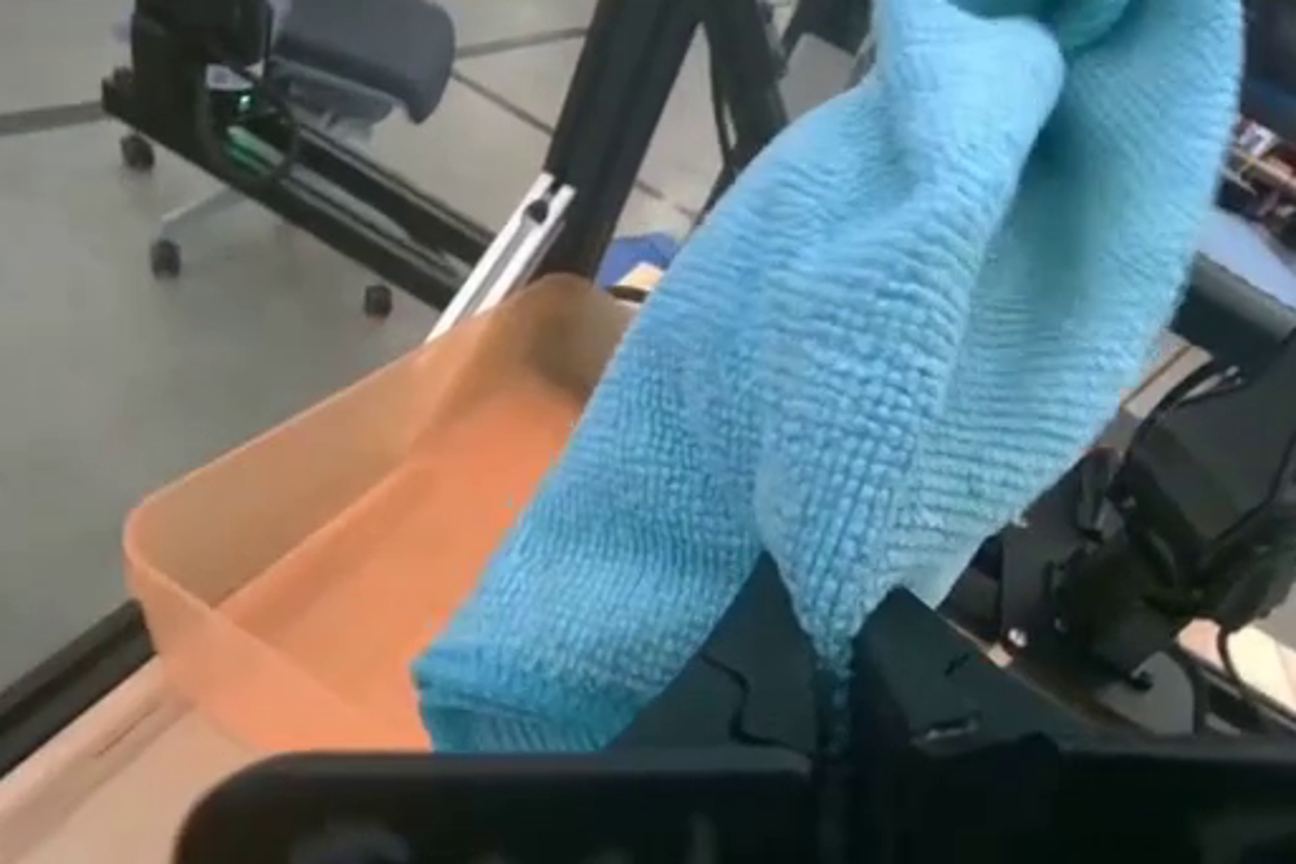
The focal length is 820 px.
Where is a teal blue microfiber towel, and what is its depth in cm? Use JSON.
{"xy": [885, 349], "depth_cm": 9.2}
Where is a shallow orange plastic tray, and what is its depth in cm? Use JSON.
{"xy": [306, 552], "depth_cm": 31.1}
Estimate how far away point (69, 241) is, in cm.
152.4
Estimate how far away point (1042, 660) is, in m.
0.424
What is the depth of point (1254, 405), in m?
0.368
